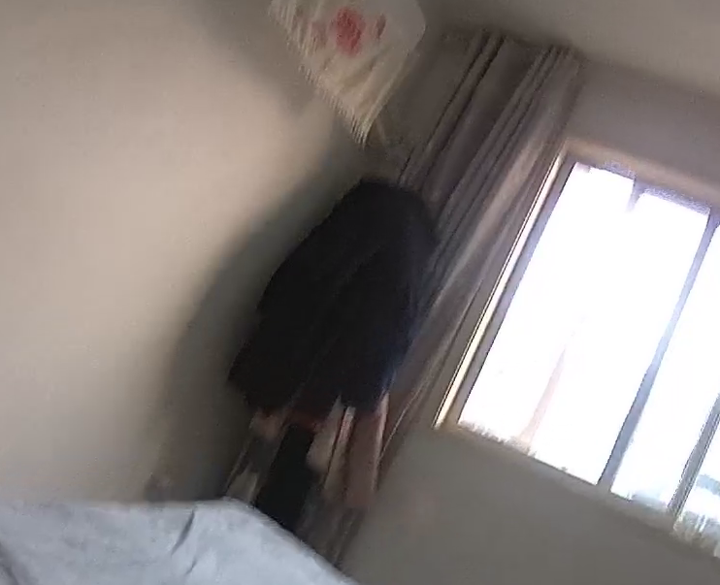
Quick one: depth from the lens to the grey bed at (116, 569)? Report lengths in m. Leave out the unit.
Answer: 1.06
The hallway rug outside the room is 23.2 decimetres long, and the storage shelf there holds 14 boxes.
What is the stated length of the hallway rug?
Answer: 23.2 decimetres.
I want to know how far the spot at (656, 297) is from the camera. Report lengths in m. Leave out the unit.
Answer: 2.65
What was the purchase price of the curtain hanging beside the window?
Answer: The price of the curtain cannot be determined from the photo.
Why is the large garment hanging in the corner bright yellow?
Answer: It is not yellow; it is dark, nearly black.
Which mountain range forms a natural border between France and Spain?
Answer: The Pyrenees form a natural border between France and Spain.
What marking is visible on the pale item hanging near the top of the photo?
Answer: It bears a red or pinkish blotch-like marking.
